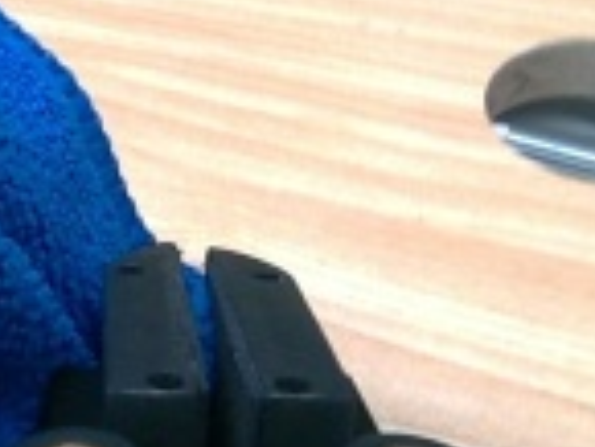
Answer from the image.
Prompt: Estimate the distance from the camera to the point at <240, 362>. Report lengths in centimetres. Leave out the unit.
Response: 8.3

Prompt: Which would the camera see as farther away: the point at <240, 293> or the point at <264, 424>?
Response: point at <240, 293>

Prompt: What's the depth of the point at <334, 38> in this frame? Report lengths in centimetres. Leave out the unit.
Response: 24.2

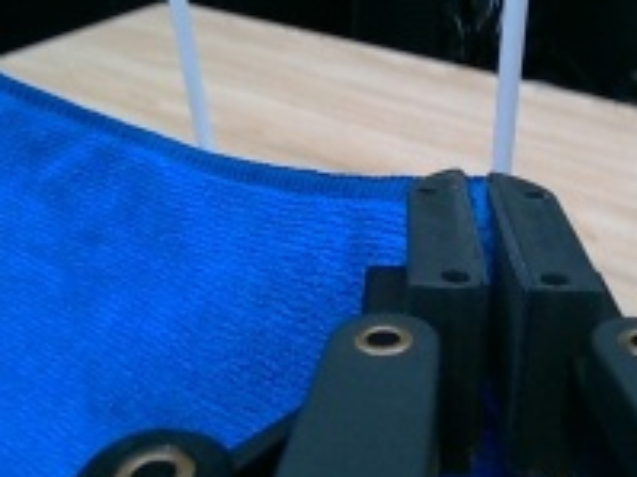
Prompt: Estimate the distance from the camera to the point at <596, 161>. Report lengths in centimetres. Leave out the unit.
Response: 41.8

Prompt: Which would the camera see as farther away: the point at <360, 94> or the point at <312, 417>?
Response: point at <360, 94>

Prompt: What's the depth of the point at <603, 430> in this frame? Report lengths in centimetres. Leave out the unit.
Response: 6.6

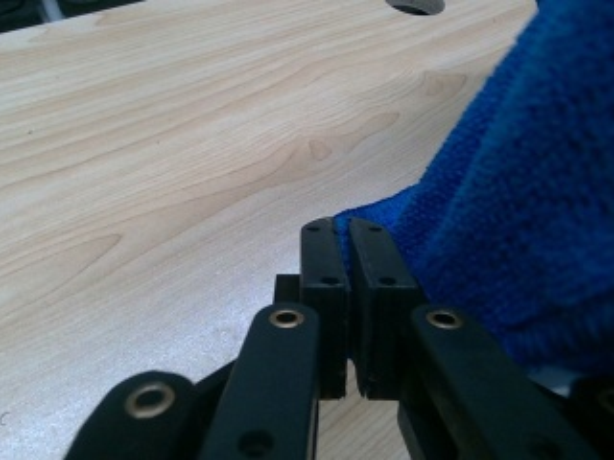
Prompt: Estimate the distance from the camera to the point at <238, 248>. Report lengths in centimetres. Leave out the unit.
Response: 17.7

Prompt: Which would the camera see as farther away: the point at <352, 426> or the point at <223, 102>?
Response: point at <223, 102>

Prompt: What's the depth of the point at <388, 321> in this frame? Report lengths in centimetres. Leave out the unit.
Response: 7.8

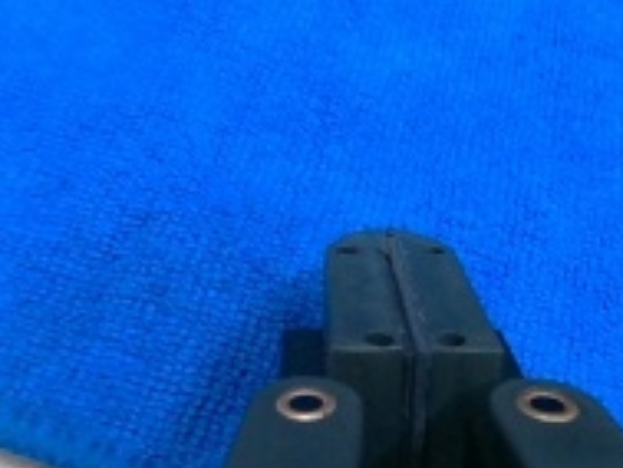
Prompt: Estimate the distance from the camera to the point at <416, 41>. Report lengths in centimetres. Leave out the unit.
Response: 16.6

Prompt: Which would the camera see as farther away: the point at <327, 126> or the point at <47, 291>?
Response: point at <327, 126>

Prompt: What's the depth of the point at <548, 110> in this frame? Report lengths in centimetres. Leave out the unit.
Response: 16.6

